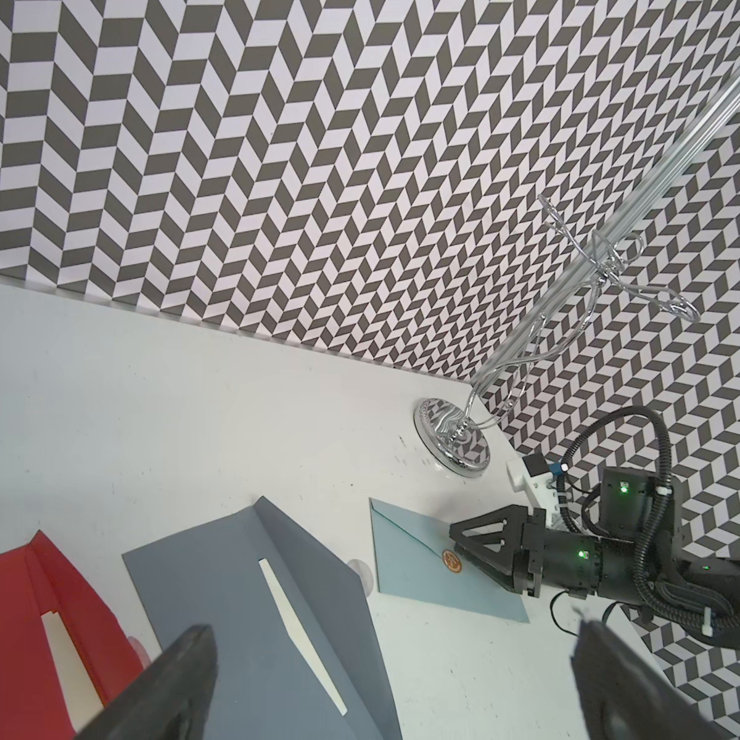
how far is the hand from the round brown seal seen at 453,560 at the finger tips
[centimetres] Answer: roughly 44.0 cm
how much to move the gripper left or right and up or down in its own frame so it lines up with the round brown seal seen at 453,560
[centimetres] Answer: right: 9.4 cm / down: 30.5 cm
